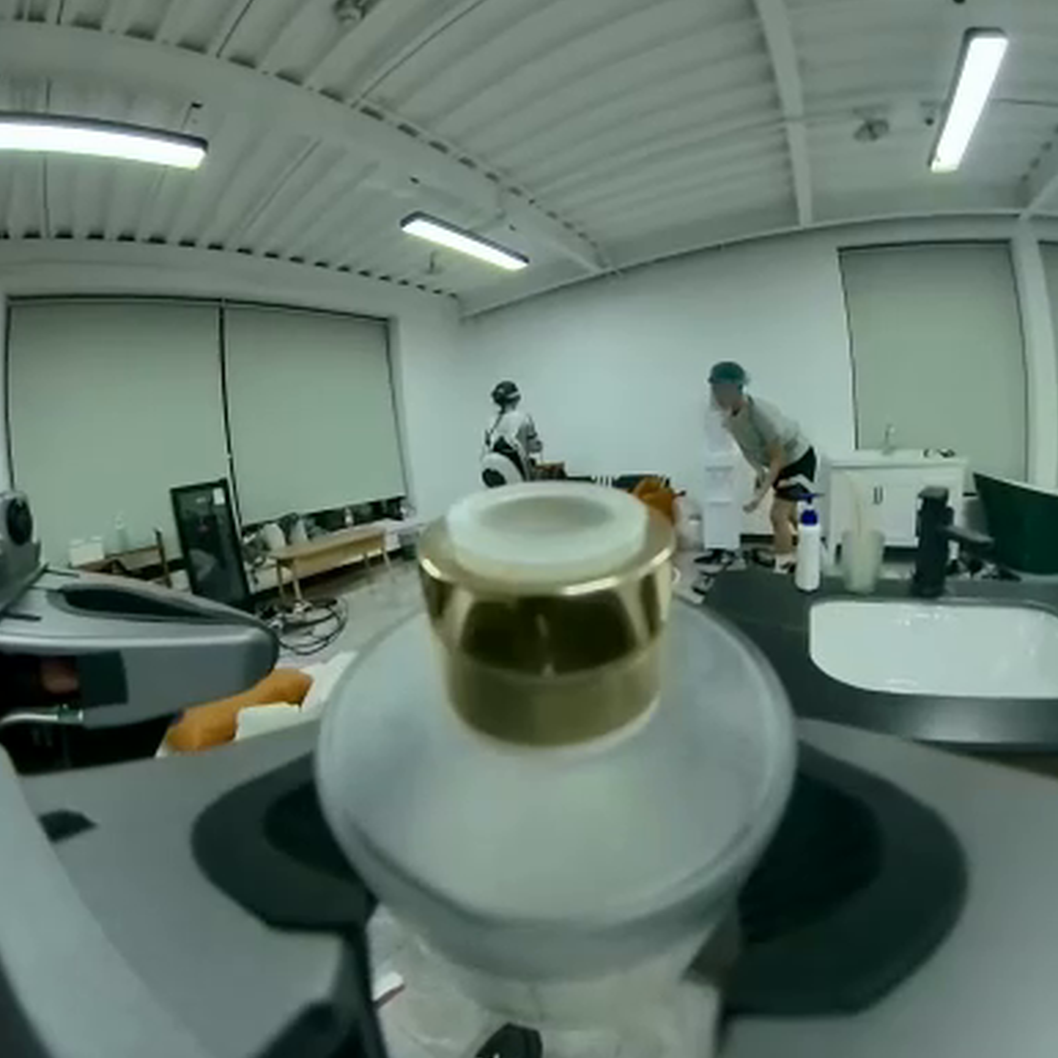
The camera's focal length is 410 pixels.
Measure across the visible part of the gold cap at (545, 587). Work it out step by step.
Actual size: about 4.4 cm
Endpoints: (545, 486), (545, 744)
Apparent size = 744 - 486 = 258 px
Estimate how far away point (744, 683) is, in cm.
7.4
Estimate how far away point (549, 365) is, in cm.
386.1
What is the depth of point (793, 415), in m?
2.863
